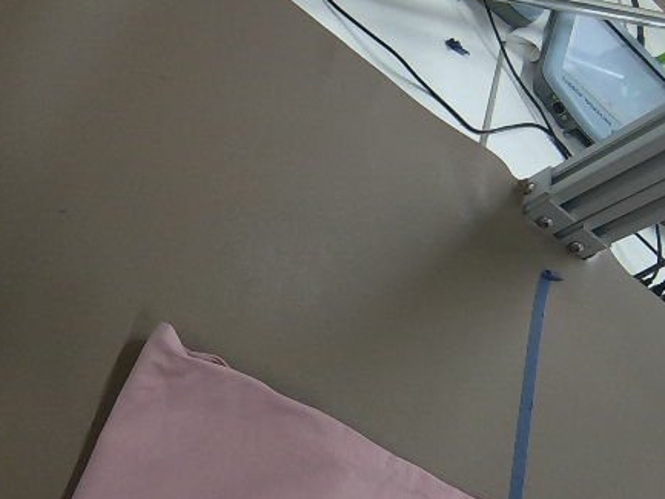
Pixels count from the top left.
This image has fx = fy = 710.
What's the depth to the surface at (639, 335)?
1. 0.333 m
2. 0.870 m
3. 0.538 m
3
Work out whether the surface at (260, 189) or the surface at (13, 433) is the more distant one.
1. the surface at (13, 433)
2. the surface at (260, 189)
2
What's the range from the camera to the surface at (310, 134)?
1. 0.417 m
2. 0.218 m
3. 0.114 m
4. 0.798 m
1
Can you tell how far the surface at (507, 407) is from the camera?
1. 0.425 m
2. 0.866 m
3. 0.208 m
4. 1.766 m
1
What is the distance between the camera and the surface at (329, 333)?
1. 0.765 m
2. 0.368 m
2
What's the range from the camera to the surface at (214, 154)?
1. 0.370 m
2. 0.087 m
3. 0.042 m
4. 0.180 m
1
